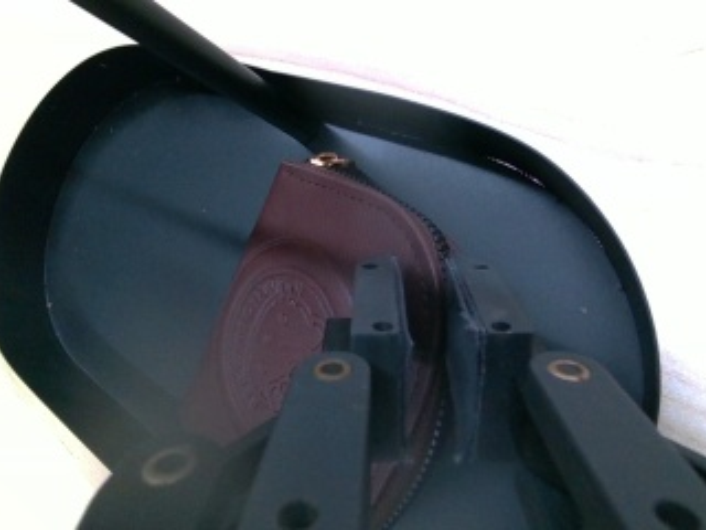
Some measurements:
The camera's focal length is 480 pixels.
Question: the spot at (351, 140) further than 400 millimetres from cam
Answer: Nope

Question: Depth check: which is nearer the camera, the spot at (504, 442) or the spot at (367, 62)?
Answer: The spot at (504, 442)

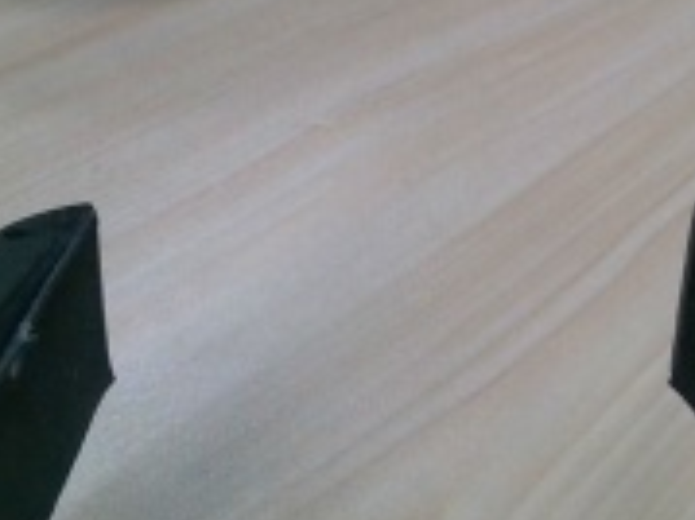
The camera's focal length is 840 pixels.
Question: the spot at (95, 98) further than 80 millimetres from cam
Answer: Yep

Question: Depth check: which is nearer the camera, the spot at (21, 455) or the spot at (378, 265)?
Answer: The spot at (21, 455)

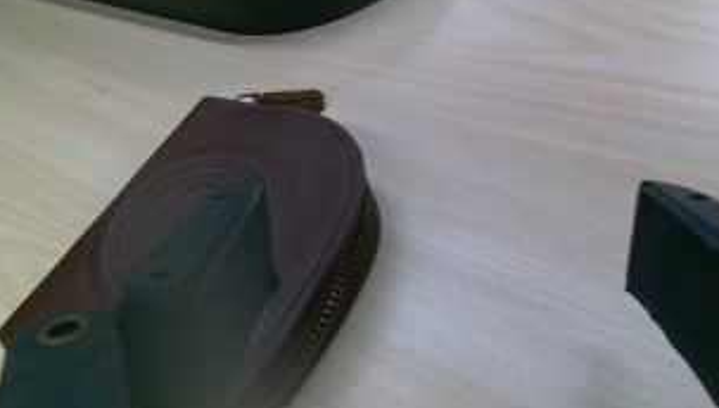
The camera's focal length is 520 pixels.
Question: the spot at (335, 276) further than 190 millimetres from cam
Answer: Nope

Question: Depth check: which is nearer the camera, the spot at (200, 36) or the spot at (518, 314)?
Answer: The spot at (518, 314)

